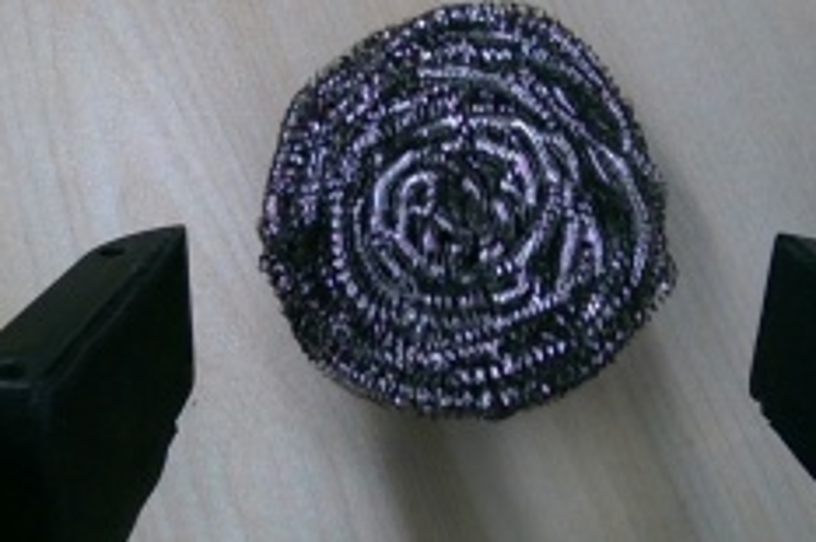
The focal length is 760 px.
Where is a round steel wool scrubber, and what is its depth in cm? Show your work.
Pixel: (467, 253)
Opposite edges: (374, 33), (546, 401)
Size in the image = √((546 − 374)² + (401 − 33)²) = 406 px
Real size ≈ 5.6 cm
Distance = focal length × real size / size in the image = 760 × 5.6 / 406 = 10.5 cm
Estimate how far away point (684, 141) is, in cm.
13.5
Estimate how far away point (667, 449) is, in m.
0.128
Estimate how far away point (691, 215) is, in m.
0.133
